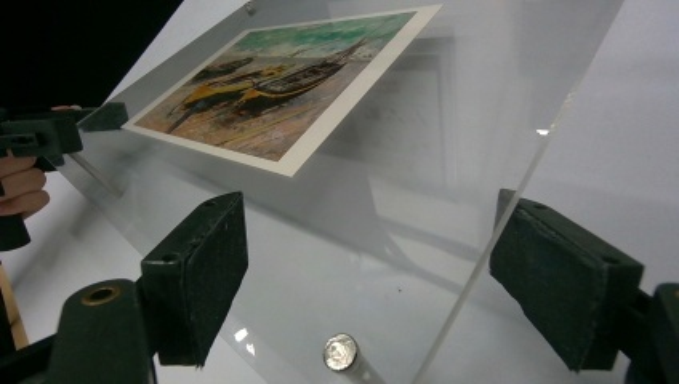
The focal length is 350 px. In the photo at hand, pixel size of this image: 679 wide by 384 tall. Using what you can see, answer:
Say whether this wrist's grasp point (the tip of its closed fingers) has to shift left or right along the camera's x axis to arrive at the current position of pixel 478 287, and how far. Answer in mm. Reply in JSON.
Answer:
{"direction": "right", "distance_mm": 42}

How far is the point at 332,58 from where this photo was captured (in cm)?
19.0

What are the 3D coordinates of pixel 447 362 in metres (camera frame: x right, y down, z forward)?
(0.038, 0.058, 0.119)

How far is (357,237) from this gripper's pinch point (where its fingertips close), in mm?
51

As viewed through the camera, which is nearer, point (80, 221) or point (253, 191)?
point (253, 191)

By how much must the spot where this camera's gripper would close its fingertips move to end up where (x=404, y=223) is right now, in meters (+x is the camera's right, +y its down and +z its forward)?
(0.020, 0.005, 0.041)

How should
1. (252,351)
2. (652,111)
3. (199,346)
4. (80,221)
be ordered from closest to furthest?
(199,346), (652,111), (252,351), (80,221)

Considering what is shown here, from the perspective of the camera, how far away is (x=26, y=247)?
1.189 feet

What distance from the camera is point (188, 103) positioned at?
0.225m

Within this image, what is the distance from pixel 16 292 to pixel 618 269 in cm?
44.0

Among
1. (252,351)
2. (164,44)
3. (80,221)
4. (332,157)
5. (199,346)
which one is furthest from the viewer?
(164,44)

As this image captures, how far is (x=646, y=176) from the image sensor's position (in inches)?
4.56

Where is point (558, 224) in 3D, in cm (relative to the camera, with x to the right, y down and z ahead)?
(4.9, 0.7, 7.7)

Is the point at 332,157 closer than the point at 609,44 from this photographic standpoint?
No

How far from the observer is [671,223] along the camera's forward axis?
107mm

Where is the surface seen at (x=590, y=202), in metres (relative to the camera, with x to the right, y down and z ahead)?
(0.088, 0.003, 0.121)

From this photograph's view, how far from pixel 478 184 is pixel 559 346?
0.264ft

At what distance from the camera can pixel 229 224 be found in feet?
0.282

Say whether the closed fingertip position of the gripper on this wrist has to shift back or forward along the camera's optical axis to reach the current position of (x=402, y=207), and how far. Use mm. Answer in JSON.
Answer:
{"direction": "forward", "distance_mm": 46}

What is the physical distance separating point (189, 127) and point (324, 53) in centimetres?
8.8

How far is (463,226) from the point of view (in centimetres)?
13.9

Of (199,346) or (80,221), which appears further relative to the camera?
(80,221)

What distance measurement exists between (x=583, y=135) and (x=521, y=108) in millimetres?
28

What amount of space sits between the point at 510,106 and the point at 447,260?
0.249 feet

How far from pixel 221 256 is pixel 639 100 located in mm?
156

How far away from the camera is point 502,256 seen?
94mm

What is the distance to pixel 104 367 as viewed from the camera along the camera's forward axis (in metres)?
0.046
